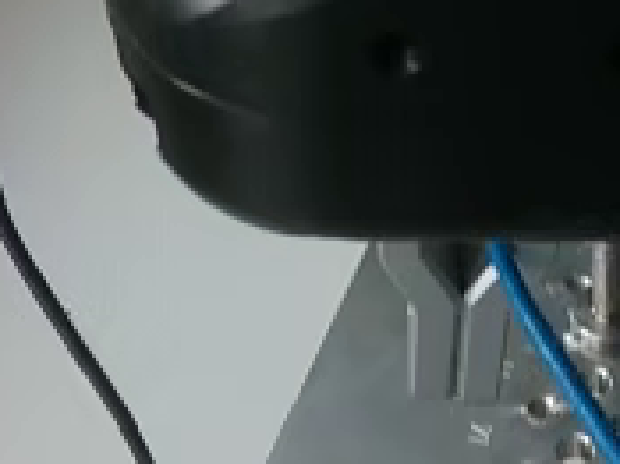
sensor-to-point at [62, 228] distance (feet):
5
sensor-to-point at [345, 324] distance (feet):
1
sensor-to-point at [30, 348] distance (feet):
4
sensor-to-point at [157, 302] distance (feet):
4
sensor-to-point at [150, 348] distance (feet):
4
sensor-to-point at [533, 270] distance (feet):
1
